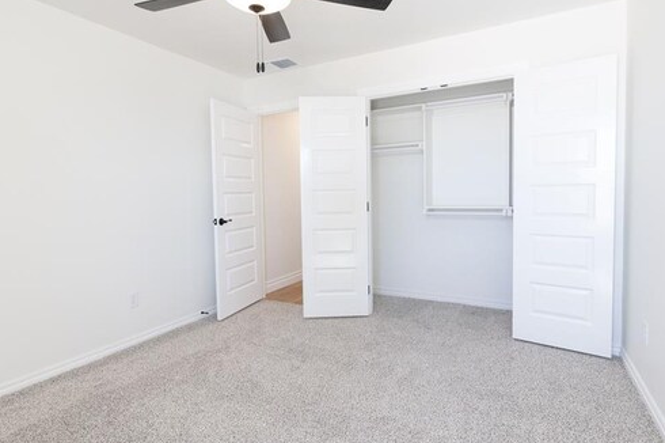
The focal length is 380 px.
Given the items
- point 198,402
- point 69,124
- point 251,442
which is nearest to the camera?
point 251,442

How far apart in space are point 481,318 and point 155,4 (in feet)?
11.4

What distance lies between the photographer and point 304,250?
3.70 meters

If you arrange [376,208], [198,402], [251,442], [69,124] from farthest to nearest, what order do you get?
1. [376,208]
2. [69,124]
3. [198,402]
4. [251,442]

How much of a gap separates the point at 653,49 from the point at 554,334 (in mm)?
1971

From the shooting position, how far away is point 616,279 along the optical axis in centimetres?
276

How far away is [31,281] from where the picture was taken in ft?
8.07

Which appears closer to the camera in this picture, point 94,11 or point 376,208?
point 94,11

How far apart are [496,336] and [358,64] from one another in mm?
2731

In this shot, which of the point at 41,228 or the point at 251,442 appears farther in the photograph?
the point at 41,228

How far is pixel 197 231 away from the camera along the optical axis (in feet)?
12.1

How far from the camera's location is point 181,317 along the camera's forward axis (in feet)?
11.6

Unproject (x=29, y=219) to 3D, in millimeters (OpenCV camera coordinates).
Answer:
(-1989, -15, 2431)

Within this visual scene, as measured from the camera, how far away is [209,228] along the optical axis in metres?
3.85

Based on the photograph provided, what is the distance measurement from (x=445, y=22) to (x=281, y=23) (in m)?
1.50

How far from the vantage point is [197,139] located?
3.68 metres

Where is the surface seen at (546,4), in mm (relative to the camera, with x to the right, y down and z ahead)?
(1515, -1539, 2686)

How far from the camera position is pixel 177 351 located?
2.95 meters

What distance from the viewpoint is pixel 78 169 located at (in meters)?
2.69

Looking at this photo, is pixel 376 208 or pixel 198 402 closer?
pixel 198 402

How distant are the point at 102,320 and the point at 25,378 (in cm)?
57

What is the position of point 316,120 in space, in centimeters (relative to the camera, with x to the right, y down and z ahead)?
(-15, -97, 357)

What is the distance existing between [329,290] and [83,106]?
8.36 ft
